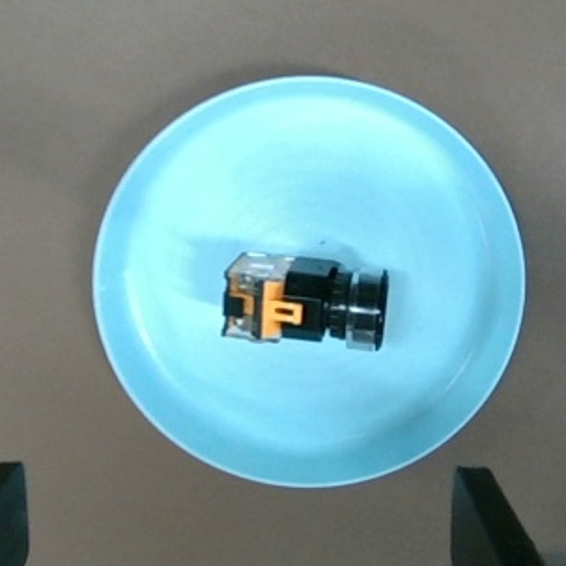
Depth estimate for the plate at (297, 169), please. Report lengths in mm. I'd say 315 mm.
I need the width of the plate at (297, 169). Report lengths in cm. Roughly 18.7 cm.
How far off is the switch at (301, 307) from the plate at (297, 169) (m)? ~0.062 m
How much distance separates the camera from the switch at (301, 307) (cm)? I'd estimate 29.3 cm.
